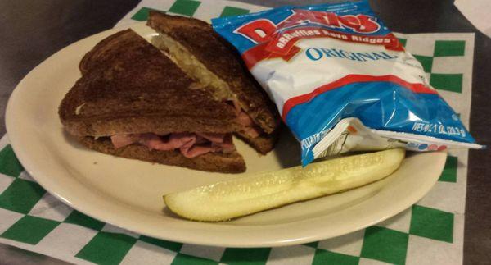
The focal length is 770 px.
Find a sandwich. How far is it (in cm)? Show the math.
Location: (157, 110)
Endpoints: (75, 84), (272, 146)
Apparent span = √((272 - 75)² + (146 - 84)²) = 207 px
True span ≈ 13.2 cm
Depth = focal length × true span / apparent span = 770 × 13.2 / 207 = 49.1 cm
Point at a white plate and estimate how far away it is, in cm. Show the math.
Location: (150, 181)
Endpoints: (9, 135), (405, 207)
Apparent span = √((405 - 9)² + (207 - 135)²) = 402 px
True span ≈ 23.5 cm
Depth = focal length × true span / apparent span = 770 × 23.5 / 402 = 45.0 cm
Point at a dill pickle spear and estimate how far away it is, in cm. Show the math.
Location: (281, 186)
Endpoints: (170, 209), (403, 158)
Apparent span = √((403 - 170)² + (209 - 158)²) = 239 px
True span ≈ 13.4 cm
Depth = focal length × true span / apparent span = 770 × 13.4 / 239 = 43.2 cm
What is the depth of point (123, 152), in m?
0.496
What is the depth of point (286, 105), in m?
0.456
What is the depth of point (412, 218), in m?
0.453
